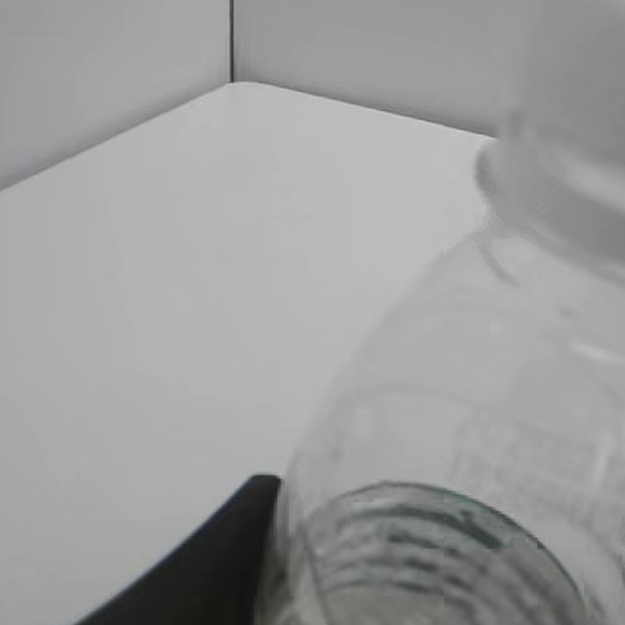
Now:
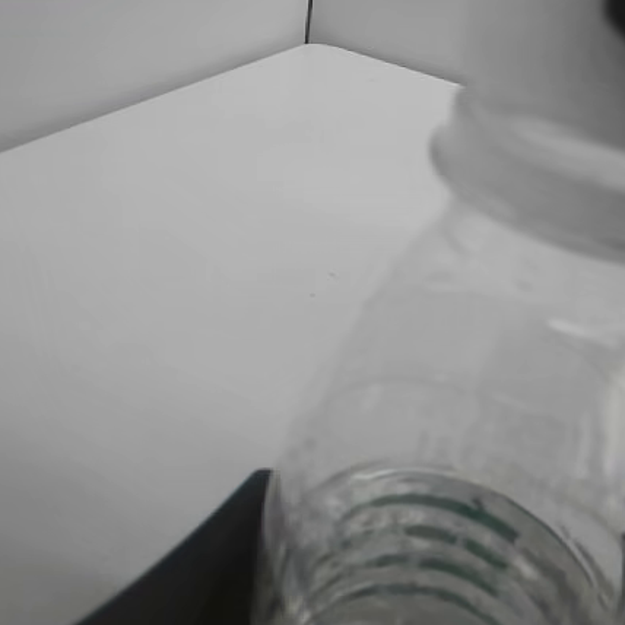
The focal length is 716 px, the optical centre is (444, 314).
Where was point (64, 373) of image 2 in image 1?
out of view
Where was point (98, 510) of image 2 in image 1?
[21, 609]
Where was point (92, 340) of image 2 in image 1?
[14, 440]
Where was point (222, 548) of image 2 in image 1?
on the gripper
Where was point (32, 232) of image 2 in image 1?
out of view
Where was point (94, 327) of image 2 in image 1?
[15, 426]
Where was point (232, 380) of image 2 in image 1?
[149, 465]
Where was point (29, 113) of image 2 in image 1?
out of view
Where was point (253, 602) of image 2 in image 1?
on the gripper
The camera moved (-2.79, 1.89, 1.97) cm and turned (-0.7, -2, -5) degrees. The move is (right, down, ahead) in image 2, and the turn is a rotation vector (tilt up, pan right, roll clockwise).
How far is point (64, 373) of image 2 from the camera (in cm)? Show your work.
In image 1: out of view, so can't triangulate
Estimated depth ≈ 22.1 cm
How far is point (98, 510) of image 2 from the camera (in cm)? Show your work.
In image 1: (21, 609)
Lens distortion: small
Without the rotation = (21, 609) rotated by (0.7, 2, 5) degrees = (33, 557)
Disparity in x = 33 - 98 = -65 px
Pixels from centre = 33 - 444 = -411 px
Depth = (focal length × move right - pixels from centre × move ahead) / disparity = (716 × (-2.79) - (-411) × 1.97) / (-65) = (-1997.64 - (-809.67)) / (-65) = -1187.97 / (-65) = 18.3 cm
